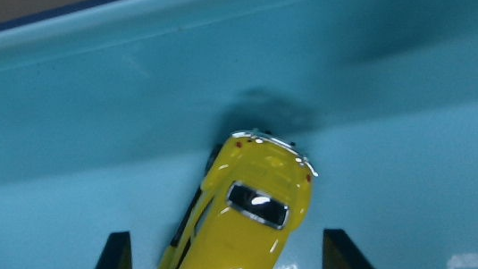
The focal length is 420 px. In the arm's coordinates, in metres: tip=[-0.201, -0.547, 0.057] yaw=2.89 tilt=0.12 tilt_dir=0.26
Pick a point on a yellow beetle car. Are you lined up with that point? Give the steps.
Yellow beetle car: pixel (251, 201)
Where the gripper would land: (226, 227)
Gap right in the image ≈ 0.011 m
Gap up in the image ≈ 0.011 m
Image right, in the arm's axes = (cos(yaw), sin(yaw)) = (cos(2.89), sin(2.89)) = (-0.969, 0.249)
Image up, in the arm's axes = (-sin(yaw), cos(yaw)) = (-0.249, -0.969)
Move = gap right * image right + gap up * image up = 0.011 * (-0.969, 0.249) + 0.011 * (-0.249, -0.969) = (-0.013, -0.008) m
Goal = tip + move = (-0.201, -0.547) + (-0.013, -0.008) = (-0.214, -0.555) m
Length of the move = sqrt((-0.013)^2 + (-0.008)^2) = 0.015 m
Lined up (within 0.02 m)? 0.015 < 0.02, so yes
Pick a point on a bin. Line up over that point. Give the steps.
Bin: pixel (66, 130)
Where the gripper would land: (226, 227)
Gap right in the image ≈ -0.083 m
Gap up in the image ≈ 0.033 m
Image right, in the arm's axes = (cos(yaw), sin(yaw)) = (cos(2.89), sin(2.89)) = (-0.969, 0.249)
Image up, in the arm's axes = (-sin(yaw), cos(yaw)) = (-0.249, -0.969)
Move = gap right * image right + gap up * image up = -0.083 * (-0.969, 0.249) + 0.033 * (-0.249, -0.969) = (0.072, -0.053) m
Goal = tip + move = (-0.201, -0.547) + (0.072, -0.053) = (-0.129, -0.600) m
Length of the move = sqrt(0.072^2 + (-0.053)^2) = 0.089 m
Lined up to begin with (within 0.02 m)? 0.089 >= 0.02, so no
